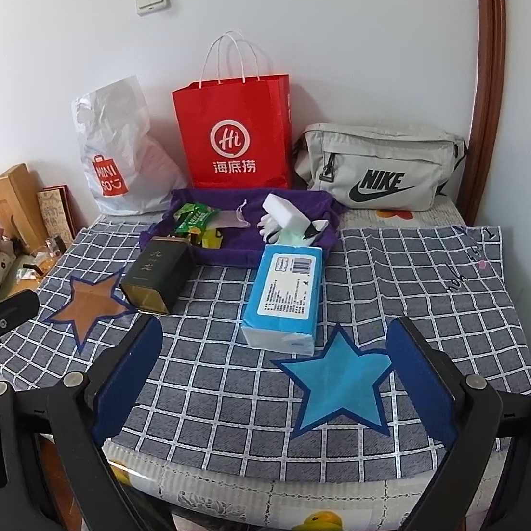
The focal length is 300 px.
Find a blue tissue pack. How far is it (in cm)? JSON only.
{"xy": [281, 311], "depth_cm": 36.2}
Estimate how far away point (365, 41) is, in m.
0.542
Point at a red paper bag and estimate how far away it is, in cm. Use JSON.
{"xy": [235, 122], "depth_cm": 57.1}
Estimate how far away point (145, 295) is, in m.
0.415
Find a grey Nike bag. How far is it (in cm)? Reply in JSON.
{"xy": [366, 165], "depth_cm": 57.7}
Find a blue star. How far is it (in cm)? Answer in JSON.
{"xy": [339, 381], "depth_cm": 32.8}
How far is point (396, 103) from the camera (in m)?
0.621
